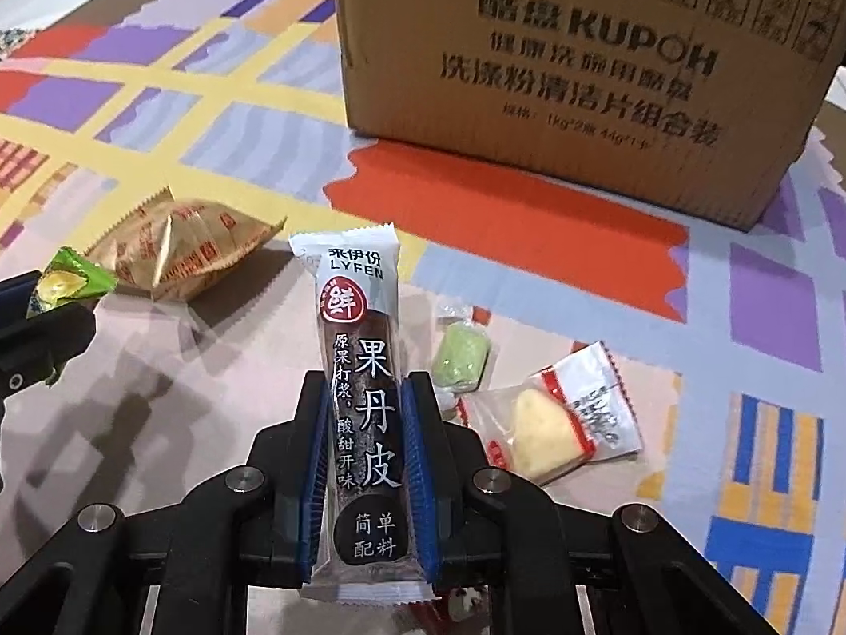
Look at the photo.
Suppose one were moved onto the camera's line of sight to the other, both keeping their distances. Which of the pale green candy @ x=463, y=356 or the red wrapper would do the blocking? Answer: the red wrapper
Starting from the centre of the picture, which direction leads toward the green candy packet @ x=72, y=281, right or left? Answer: left
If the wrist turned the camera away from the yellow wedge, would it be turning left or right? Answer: left
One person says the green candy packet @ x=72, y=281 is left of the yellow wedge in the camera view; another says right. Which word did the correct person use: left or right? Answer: left
